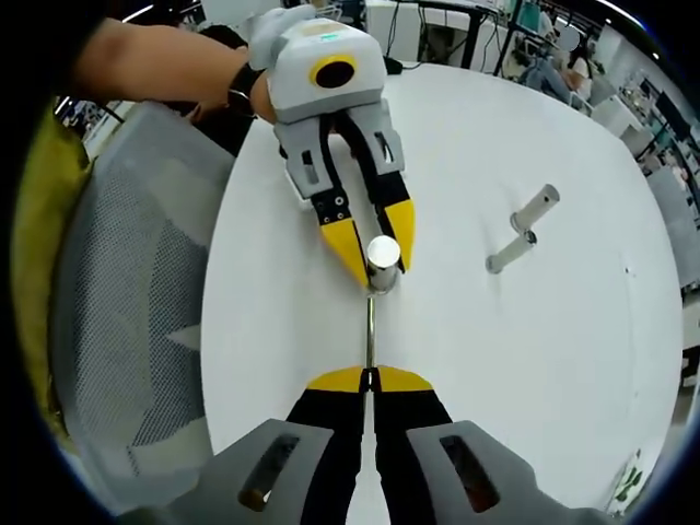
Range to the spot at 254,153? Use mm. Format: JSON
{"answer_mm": 253}
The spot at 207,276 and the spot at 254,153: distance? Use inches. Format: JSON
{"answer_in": 6.6}
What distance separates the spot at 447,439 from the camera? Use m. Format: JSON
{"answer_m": 0.050}
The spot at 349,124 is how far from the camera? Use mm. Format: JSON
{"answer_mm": 146}
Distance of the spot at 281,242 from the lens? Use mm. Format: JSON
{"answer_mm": 208}
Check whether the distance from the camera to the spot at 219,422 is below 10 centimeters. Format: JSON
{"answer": false}
